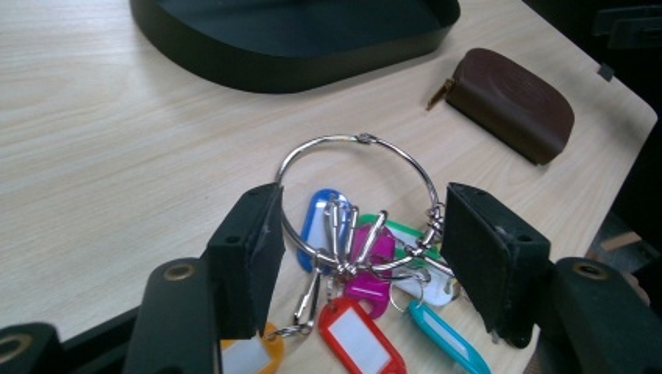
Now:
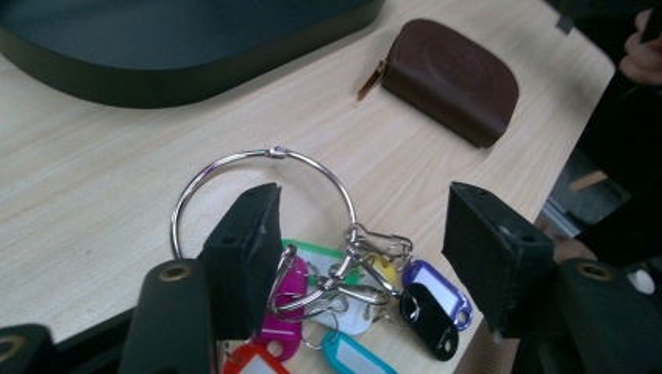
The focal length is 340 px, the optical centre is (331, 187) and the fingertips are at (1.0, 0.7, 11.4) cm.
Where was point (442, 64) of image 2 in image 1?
[504, 85]
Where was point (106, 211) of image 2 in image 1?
[221, 167]
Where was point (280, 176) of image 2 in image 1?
[363, 162]
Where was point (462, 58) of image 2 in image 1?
[521, 83]
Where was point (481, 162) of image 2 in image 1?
[539, 178]
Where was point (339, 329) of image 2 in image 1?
[423, 297]
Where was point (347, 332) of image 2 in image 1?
[429, 302]
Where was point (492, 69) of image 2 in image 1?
[548, 95]
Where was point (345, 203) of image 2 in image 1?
[427, 187]
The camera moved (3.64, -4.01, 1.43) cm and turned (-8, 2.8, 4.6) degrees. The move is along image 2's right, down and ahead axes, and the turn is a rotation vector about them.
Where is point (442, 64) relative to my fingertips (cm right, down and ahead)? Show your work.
Match in image 1: (504, 85)
Lens distortion: small
Without the rotation = (504, 85) rotated by (8, -2.8, -4.6) degrees = (482, 20)
Shift in y = 20 - 64 = -44 px
Pixels from centre = 20 - 187 = -167 px
Depth = (focal length * move down - pixels from centre * move ahead) / shift = (340 * (-4.01) - (-167) * 1.43) / (-44) = (-1363.4 - (-238.81)) / (-44) = -1124.59 / (-44) = 25.6 cm
Right of the camera = (x - centre x) * depth / focal length = (442 - 331) * 25.6 / 340 = 8.4 cm
Down from the camera = (y - centre y) * depth / focal length = (64 - 187) * 25.6 / 340 = -9.3 cm
Offset = (right, down, depth) - fingertips = (8.4, -9.3, 25.6) - (1.0, 0.7, 11.4) = (7.4, -10.0, 14.2) cm
Between the fingers? no
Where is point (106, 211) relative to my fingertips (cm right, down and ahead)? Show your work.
Match in image 1: (221, 167)
Lens distortion: small
Without the rotation = (221, 167) rotated by (8, -2.8, -4.6) degrees = (197, 128)
Shift in x = 197 - 106 = 91 px
Pixels from centre = 197 - 331 = -134 px
Depth = (focal length * move right - pixels from centre * move ahead) / shift = (340 * 3.64 - (-134) * 1.43) / 91 = (1237.6 - (-191.62)) / 91 = 1429.22 / 91 = 15.7 cm
Right of the camera = (x - centre x) * depth / focal length = (106 - 331) * 15.7 / 340 = -10.4 cm
Down from the camera = (y - centre y) * depth / focal length = (211 - 187) * 15.7 / 340 = 1.1 cm
Offset = (right, down, depth) - fingertips = (-10.4, 1.1, 15.7) - (1.0, 0.7, 11.4) = (-11.4, 0.4, 4.3) cm
Between the fingers? no
